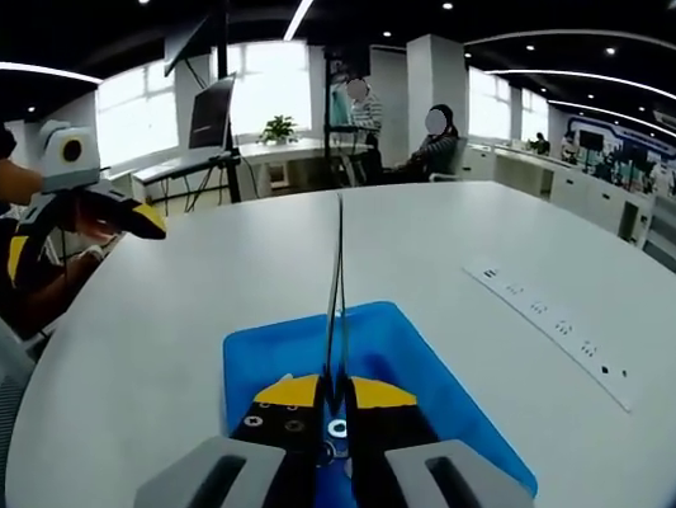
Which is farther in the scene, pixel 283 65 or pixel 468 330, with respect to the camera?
pixel 283 65

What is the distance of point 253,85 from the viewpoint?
3465 mm

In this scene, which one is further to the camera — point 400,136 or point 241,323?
point 400,136

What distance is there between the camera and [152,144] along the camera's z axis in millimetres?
3358

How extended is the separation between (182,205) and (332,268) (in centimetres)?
390.9

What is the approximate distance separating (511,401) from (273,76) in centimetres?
460.5

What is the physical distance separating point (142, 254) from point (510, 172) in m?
3.253

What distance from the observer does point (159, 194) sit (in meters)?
3.686

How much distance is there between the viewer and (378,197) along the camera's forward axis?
2.052 feet

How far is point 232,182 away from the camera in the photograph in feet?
2.831

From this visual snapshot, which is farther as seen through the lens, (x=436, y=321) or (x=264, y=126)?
(x=264, y=126)

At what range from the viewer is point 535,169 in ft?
7.967

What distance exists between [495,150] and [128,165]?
5.332m

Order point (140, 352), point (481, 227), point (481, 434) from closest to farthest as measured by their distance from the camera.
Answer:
point (481, 434) < point (140, 352) < point (481, 227)

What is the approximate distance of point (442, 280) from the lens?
30.5cm

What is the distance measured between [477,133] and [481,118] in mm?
347

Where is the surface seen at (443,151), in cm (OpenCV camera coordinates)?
(82.3, -80.1, 187.6)

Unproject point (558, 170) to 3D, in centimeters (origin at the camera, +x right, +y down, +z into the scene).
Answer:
(196.8, -74.9, 169.8)

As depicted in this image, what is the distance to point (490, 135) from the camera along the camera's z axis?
14.588 ft

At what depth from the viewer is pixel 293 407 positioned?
3.10 inches

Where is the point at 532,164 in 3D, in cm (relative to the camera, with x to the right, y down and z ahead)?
(216.2, -100.5, 228.9)

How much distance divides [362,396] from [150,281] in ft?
1.165

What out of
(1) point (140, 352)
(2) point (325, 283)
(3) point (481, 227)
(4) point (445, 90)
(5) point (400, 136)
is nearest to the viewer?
(1) point (140, 352)
